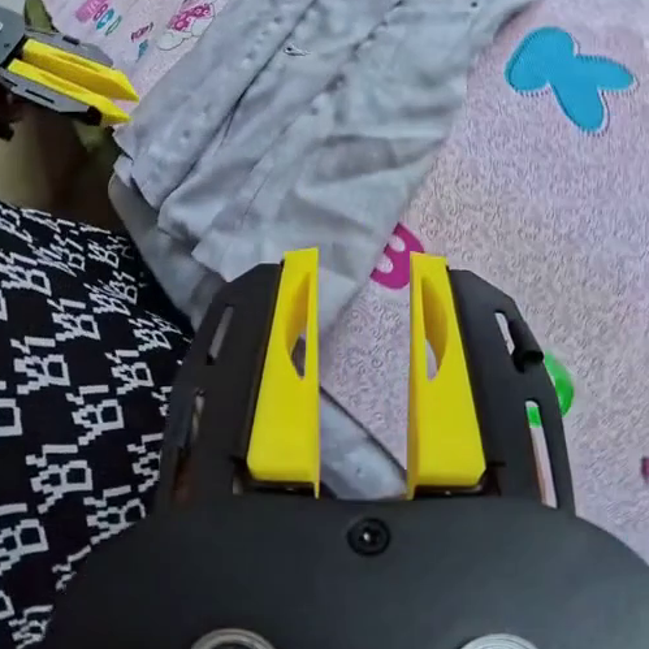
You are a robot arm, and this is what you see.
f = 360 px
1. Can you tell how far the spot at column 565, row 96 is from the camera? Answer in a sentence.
Seen from the camera, the spot at column 565, row 96 lies at a depth of 20.6 centimetres.
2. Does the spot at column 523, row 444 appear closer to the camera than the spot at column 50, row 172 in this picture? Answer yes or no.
Yes
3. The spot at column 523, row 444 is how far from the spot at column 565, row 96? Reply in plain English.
Straight-line distance, the spot at column 565, row 96 to the spot at column 523, row 444: 28.5 centimetres.
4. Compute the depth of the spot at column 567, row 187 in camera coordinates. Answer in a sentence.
The distance from the camera to the spot at column 567, row 187 comes out to 21.2 centimetres.
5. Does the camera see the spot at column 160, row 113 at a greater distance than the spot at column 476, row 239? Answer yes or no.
Yes
